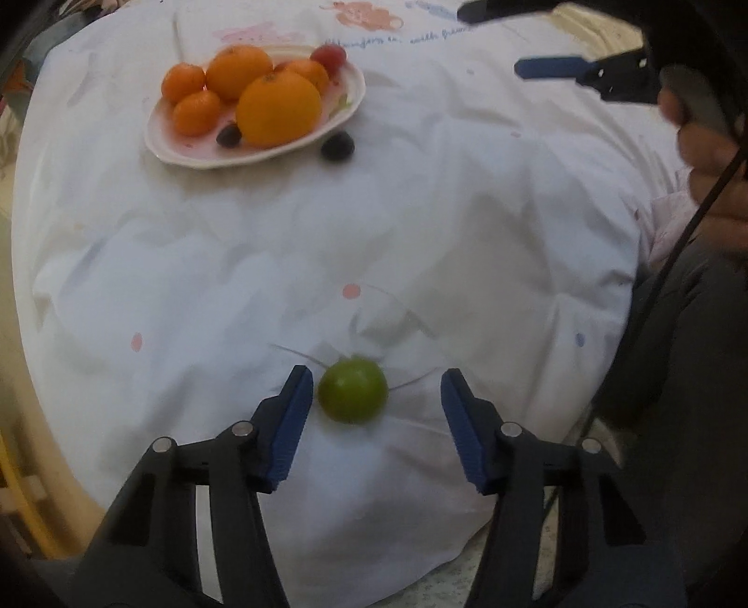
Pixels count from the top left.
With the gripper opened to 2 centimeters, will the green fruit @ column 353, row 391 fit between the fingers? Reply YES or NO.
NO
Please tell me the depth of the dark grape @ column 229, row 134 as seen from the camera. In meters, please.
roughly 0.172 meters
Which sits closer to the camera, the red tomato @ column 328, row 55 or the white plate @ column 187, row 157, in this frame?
the white plate
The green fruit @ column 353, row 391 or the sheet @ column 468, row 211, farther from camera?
the sheet
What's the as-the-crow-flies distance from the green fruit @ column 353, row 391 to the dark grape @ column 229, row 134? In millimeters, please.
roughly 200 millimeters
